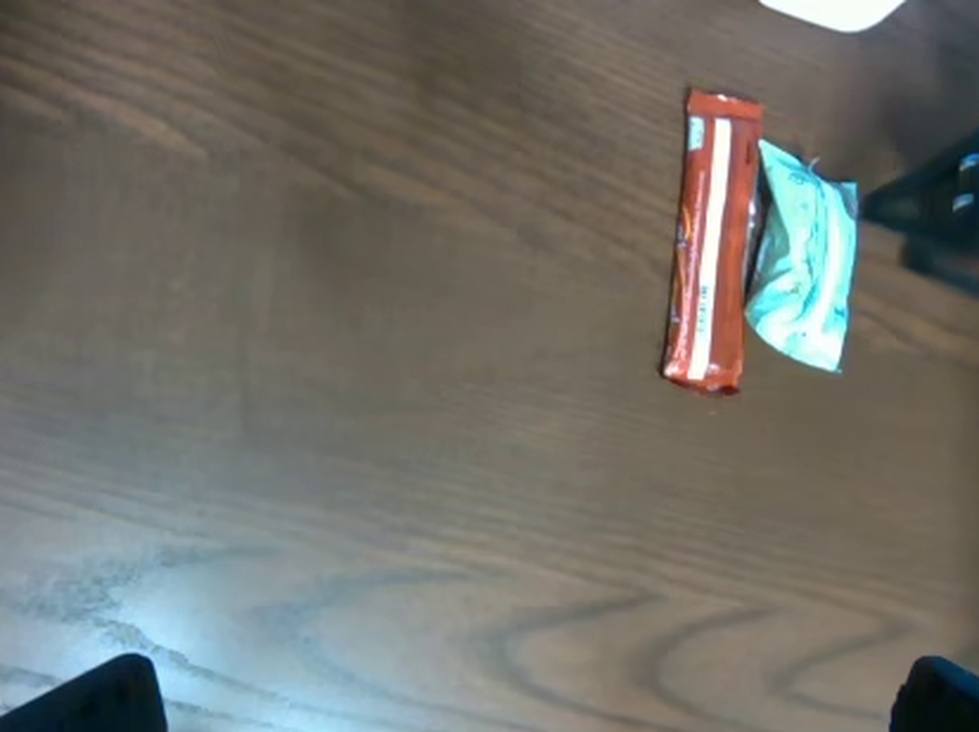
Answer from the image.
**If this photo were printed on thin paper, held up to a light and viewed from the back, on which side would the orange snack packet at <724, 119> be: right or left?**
left

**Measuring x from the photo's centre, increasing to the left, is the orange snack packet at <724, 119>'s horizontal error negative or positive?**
negative

